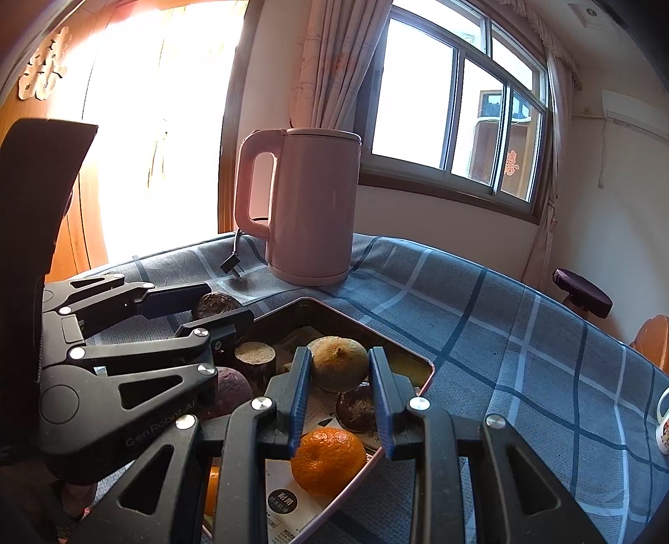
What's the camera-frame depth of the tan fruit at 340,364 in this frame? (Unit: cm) 10.6 cm
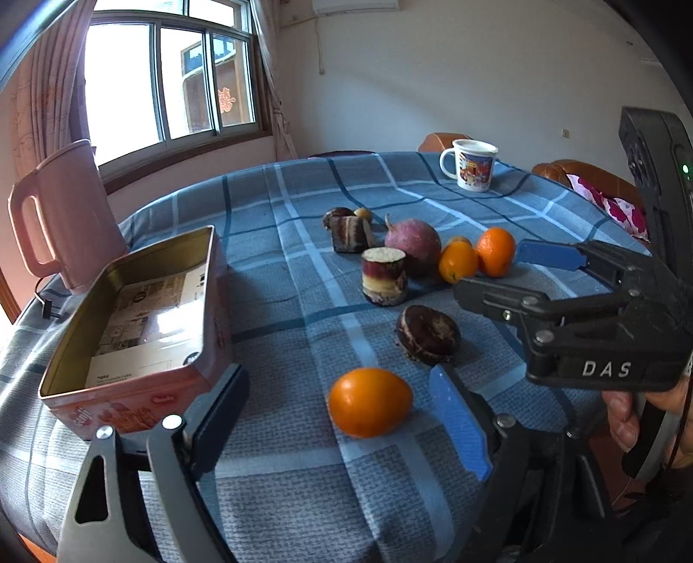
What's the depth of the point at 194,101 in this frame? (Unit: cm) 121.3 cm
